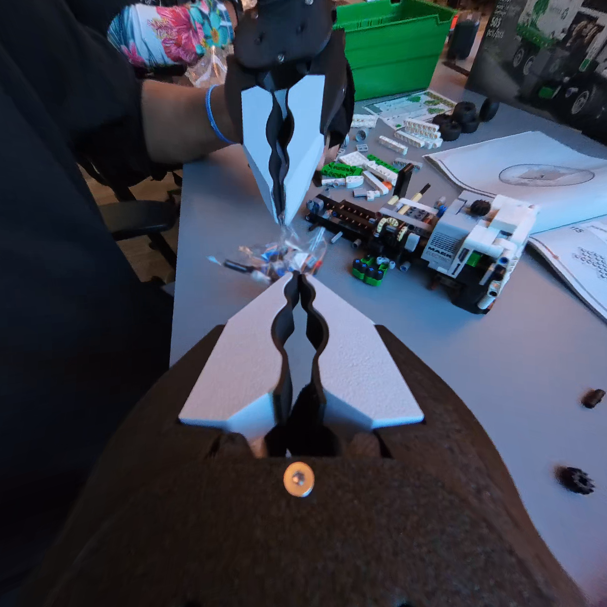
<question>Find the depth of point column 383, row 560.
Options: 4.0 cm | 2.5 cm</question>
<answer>4.0 cm</answer>
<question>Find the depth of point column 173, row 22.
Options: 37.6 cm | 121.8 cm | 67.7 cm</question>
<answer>67.7 cm</answer>
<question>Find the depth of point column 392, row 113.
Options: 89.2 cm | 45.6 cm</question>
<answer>45.6 cm</answer>
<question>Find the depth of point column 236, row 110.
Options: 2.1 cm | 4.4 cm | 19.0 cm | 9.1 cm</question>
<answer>19.0 cm</answer>
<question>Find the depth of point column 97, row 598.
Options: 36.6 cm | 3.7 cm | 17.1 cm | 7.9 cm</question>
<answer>3.7 cm</answer>
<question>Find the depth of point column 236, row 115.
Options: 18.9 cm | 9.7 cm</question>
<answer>18.9 cm</answer>
